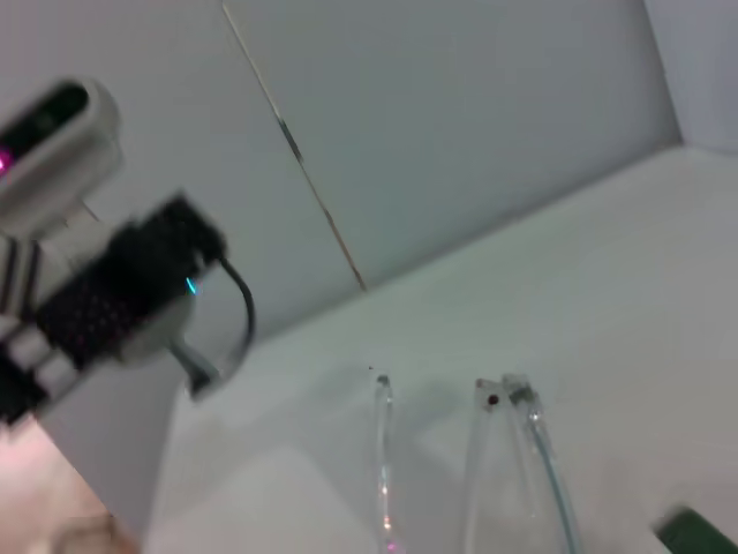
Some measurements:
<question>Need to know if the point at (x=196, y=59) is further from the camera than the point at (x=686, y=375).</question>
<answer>yes</answer>
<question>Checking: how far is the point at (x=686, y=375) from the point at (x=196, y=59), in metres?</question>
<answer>0.48m</answer>
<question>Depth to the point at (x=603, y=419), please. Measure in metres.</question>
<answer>0.43m</answer>
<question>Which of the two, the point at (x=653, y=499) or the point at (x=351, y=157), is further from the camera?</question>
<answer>the point at (x=351, y=157)</answer>
